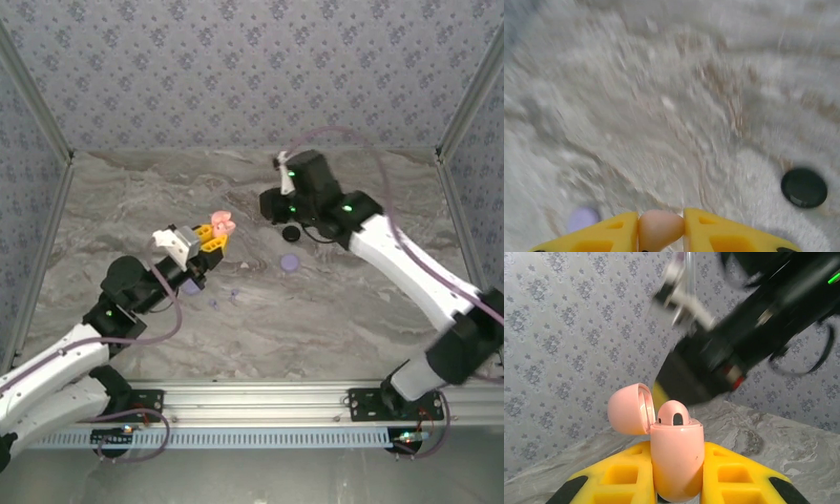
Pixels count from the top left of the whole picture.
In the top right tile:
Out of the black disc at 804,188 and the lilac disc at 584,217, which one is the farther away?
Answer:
The lilac disc.
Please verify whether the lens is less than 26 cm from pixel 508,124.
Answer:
No.
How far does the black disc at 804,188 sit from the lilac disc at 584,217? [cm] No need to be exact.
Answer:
30 cm.
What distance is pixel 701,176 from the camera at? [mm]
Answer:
358 mm.
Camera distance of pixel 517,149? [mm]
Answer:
467 mm.
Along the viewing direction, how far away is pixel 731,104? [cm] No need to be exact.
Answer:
39 cm.
